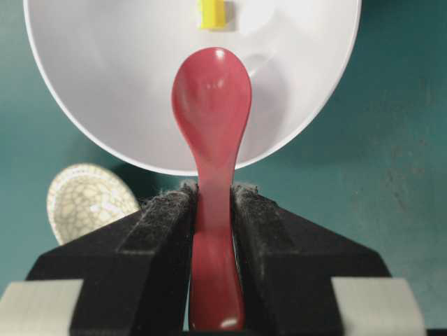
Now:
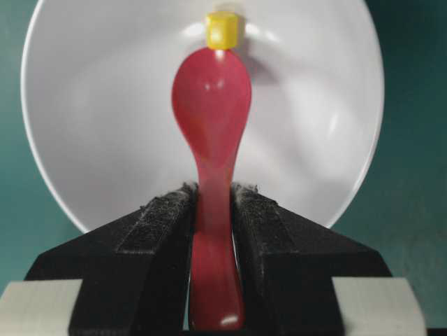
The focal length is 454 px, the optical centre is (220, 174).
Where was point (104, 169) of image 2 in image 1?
[109, 70]
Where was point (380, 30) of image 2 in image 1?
out of view
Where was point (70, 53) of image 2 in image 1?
out of view
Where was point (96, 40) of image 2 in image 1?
out of view
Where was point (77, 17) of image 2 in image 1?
out of view
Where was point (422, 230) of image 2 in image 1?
[417, 132]
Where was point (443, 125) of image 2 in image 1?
[441, 25]
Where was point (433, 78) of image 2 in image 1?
out of view
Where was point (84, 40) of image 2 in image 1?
out of view
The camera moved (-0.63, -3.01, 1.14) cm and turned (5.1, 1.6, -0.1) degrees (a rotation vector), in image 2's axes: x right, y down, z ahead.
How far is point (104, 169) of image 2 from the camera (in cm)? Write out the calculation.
Match in image 1: (109, 70)
Lens distortion: small
Without the rotation = (109, 70) rotated by (-5.1, -1.6, 0.1) degrees = (98, 111)
Disparity in y = 111 - 169 = -58 px
Pixels from centre = 111 - 174 = -63 px
Depth = (focal length · move down - pixels from centre · move ahead) / disparity = (454 · (-3.01) - (-63) · 1.14) / (-58) = (-1366.54 - (-71.82)) / (-58) = -1294.72 / (-58) = 22.3 cm
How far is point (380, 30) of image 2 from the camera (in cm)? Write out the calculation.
Match in image 1: out of view, so can't triangulate
Depth ≈ 22.3 cm
